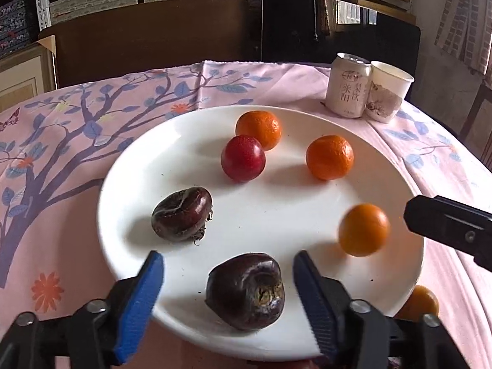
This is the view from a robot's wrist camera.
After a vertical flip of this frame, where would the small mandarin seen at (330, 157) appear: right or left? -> right
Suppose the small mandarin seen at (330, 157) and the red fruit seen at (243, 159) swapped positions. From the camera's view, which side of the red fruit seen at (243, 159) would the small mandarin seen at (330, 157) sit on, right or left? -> left
